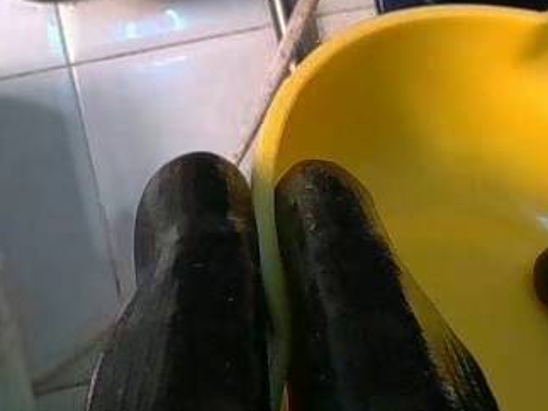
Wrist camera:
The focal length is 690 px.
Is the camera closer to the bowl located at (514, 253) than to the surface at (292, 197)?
no

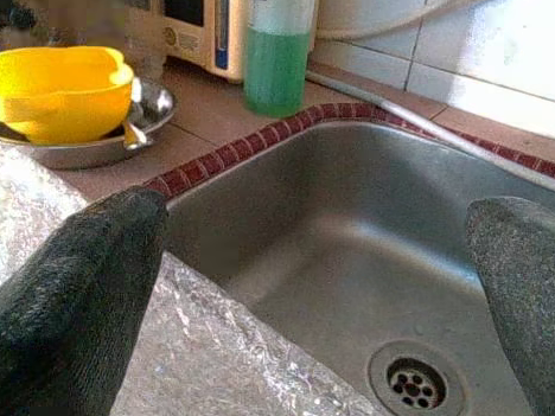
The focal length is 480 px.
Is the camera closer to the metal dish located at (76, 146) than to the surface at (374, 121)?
yes

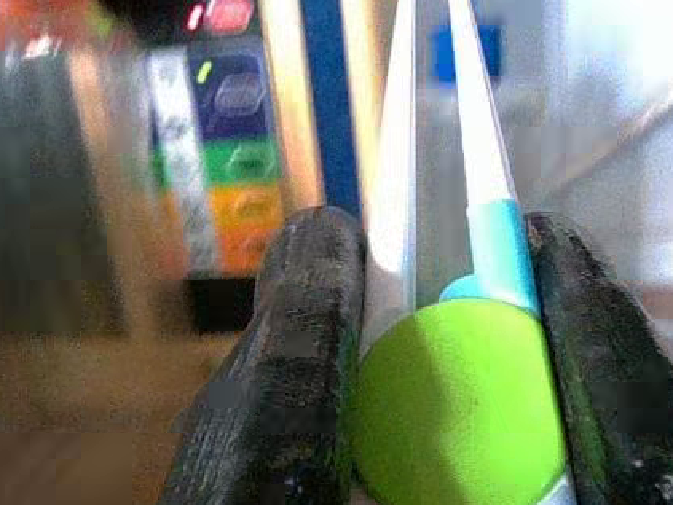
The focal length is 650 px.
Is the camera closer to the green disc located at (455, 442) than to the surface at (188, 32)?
yes

